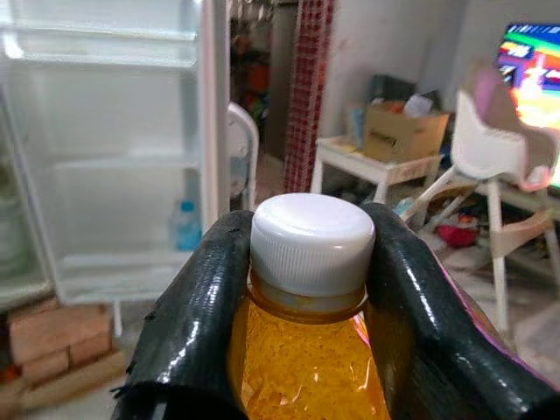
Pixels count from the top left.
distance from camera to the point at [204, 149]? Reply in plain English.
The distance between the lens and the point at [204, 149] is 75.1 cm.
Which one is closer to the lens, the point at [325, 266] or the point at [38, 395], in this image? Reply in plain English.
Of the point at [38, 395] and the point at [325, 266], the one nearer the lens is the point at [325, 266].
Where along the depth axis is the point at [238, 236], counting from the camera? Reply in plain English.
From where the picture was taken, the point at [238, 236] is about 8.2 cm away.
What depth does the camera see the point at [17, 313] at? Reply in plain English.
The z-distance from the camera to the point at [17, 313] is 88.9 cm.
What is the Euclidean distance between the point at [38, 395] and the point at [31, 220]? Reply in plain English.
The point at [31, 220] lies at a distance from the point at [38, 395] of about 43.0 cm.
